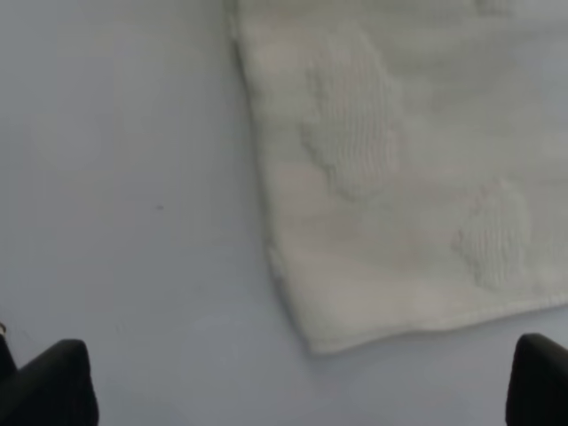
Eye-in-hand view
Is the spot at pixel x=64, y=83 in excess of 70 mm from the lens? Yep.
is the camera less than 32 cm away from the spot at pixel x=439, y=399 Yep.
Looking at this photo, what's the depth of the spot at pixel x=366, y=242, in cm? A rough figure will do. 19 cm.
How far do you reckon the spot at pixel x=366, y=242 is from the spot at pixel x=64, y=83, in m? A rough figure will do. 0.11 m.
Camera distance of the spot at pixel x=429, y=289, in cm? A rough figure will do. 20 cm.
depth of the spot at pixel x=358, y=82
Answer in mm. 169 mm.
